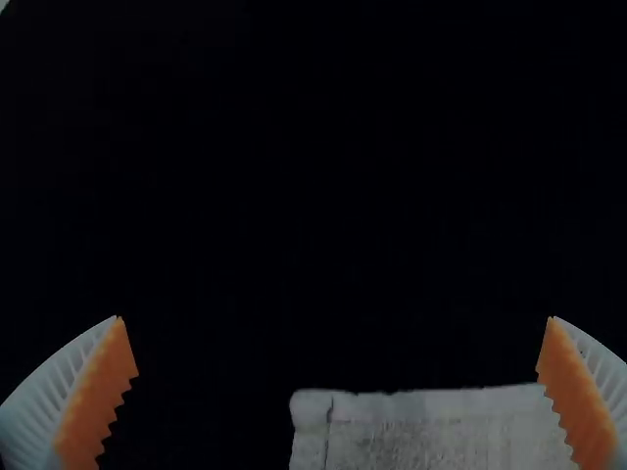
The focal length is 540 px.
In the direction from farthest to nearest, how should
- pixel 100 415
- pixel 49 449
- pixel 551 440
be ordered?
pixel 551 440
pixel 100 415
pixel 49 449

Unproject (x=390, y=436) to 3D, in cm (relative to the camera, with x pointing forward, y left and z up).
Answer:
(15.2, -1.4, -5.7)

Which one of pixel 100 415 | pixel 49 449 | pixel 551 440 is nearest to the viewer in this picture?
pixel 49 449

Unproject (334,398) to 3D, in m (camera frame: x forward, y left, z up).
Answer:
(0.159, 0.002, -0.047)

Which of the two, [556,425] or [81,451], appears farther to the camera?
[556,425]

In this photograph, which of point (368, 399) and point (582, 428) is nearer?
point (582, 428)

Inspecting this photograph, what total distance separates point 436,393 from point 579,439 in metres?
0.073

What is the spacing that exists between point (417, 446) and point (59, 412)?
0.345 ft

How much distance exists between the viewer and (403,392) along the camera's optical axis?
16.0cm

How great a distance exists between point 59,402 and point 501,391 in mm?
126

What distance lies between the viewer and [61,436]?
3.06 inches

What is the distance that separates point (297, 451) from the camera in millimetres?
152

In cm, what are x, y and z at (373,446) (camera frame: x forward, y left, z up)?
(15.1, -0.9, -6.0)

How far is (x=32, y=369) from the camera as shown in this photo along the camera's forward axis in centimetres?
17.4

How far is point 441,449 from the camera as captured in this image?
0.148 metres

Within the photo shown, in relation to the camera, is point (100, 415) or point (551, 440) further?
point (551, 440)

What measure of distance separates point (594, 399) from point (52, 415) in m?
0.098

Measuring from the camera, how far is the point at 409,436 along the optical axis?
15.2 cm

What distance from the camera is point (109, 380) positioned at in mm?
103

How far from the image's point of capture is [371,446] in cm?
15.1

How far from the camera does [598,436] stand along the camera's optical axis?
0.258 ft

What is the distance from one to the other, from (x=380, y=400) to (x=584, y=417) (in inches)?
3.18
